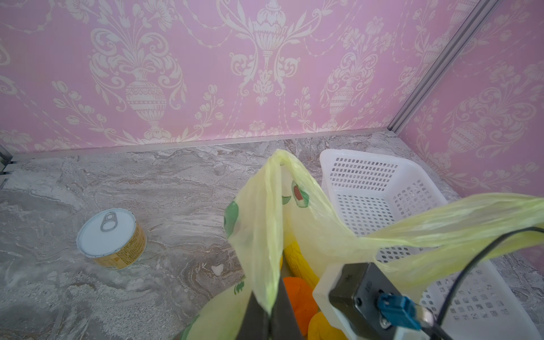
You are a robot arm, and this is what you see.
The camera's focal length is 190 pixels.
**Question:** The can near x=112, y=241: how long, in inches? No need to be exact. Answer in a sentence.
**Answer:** I'd guess 4 inches.

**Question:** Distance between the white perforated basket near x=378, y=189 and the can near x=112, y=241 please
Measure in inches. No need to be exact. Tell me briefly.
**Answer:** Best guess: 23 inches.

